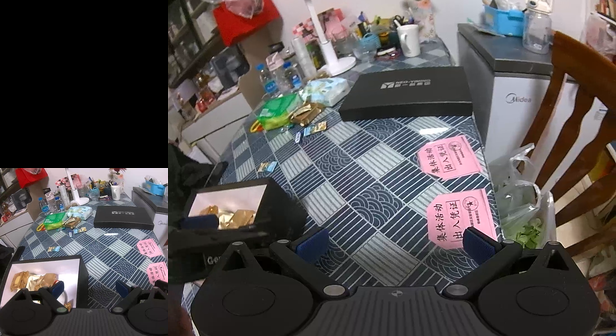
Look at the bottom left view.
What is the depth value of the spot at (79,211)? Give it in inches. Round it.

21 in

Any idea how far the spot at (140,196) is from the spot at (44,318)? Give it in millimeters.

992 mm

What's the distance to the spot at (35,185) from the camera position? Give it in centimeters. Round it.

78 cm

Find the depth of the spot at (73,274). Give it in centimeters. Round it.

34 cm

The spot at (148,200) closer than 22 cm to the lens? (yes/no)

no

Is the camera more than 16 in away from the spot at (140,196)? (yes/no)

yes

